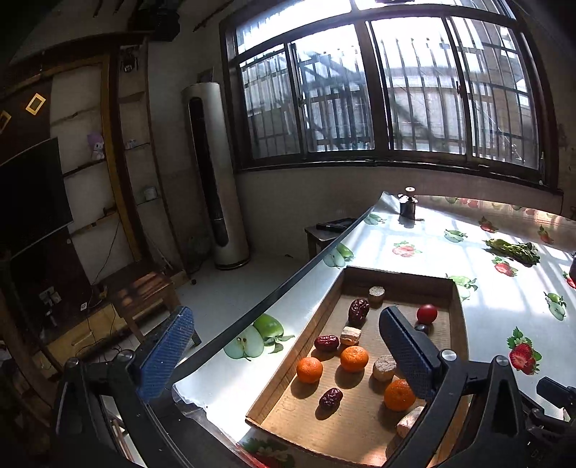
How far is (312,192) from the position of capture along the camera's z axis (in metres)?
1.59

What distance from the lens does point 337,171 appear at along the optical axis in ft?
4.65

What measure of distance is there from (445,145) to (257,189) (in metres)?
1.53

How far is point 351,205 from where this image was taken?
4.777 ft

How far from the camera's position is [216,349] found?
0.876 ft

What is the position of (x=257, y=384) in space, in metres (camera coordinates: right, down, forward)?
(-0.034, 0.168, 0.221)

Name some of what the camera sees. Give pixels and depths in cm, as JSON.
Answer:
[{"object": "red tomato", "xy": [427, 314], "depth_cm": 25.0}, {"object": "small dark jar", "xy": [407, 204], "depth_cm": 62.5}, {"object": "shallow cardboard tray", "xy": [326, 305], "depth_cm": 31.1}]

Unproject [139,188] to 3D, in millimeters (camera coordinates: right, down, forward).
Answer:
(-1188, -432, 1459)

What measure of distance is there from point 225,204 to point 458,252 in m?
1.71

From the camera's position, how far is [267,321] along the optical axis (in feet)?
1.00

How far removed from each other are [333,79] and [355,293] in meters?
1.58

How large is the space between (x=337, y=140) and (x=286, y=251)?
1047 millimetres

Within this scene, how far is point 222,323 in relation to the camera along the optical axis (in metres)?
1.35

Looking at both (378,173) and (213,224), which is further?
(213,224)

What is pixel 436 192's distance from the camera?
1.08m

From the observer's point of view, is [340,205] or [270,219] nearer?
[340,205]

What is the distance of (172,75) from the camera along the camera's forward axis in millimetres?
1344

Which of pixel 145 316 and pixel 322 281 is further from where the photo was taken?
pixel 145 316
